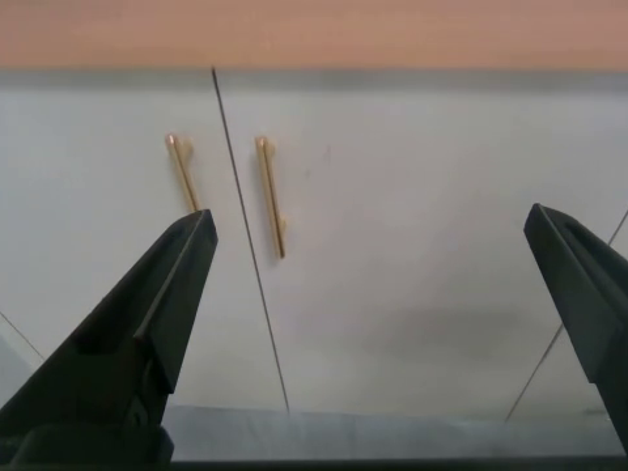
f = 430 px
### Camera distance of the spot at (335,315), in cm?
~58.2 cm.

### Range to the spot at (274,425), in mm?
~924 mm.

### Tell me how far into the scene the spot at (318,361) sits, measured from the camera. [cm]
~67.8 cm.

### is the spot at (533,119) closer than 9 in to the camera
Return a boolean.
False

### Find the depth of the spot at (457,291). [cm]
~51.8 cm.

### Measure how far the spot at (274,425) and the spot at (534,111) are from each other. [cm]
~82.0 cm.

